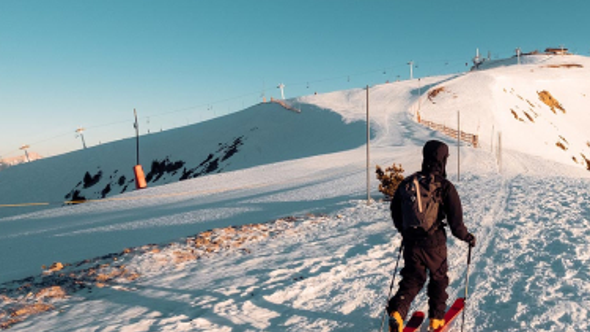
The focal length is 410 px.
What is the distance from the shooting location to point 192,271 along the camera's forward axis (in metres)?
8.04

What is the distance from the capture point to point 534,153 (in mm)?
30570

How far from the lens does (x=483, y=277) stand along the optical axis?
20.6 ft

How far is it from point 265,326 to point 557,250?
5.69 m

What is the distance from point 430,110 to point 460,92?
783cm

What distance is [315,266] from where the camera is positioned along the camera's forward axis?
7.48 m

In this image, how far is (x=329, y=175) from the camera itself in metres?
20.2

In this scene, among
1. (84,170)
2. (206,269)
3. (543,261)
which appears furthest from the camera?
(84,170)

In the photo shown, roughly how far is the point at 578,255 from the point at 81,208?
1874cm

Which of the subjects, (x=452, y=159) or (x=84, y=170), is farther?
(x=84, y=170)

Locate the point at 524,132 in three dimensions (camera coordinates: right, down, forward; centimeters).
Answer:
(2292, -344, 3713)

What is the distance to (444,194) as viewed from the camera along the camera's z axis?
4399mm

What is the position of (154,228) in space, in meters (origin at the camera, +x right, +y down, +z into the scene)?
(-3.68, 1.91, 13.17)

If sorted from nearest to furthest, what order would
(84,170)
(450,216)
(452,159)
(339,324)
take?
(450,216)
(339,324)
(452,159)
(84,170)

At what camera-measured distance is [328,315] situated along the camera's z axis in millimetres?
5608

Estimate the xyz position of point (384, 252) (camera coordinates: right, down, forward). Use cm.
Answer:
(186, 175, 799)

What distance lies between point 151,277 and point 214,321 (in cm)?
261

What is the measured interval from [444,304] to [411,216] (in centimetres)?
118

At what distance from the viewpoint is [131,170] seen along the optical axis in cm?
5995

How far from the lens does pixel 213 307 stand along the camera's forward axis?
6090 mm

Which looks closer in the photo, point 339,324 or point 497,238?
point 339,324

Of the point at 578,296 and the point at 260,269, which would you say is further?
the point at 260,269

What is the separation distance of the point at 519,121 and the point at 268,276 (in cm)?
4112
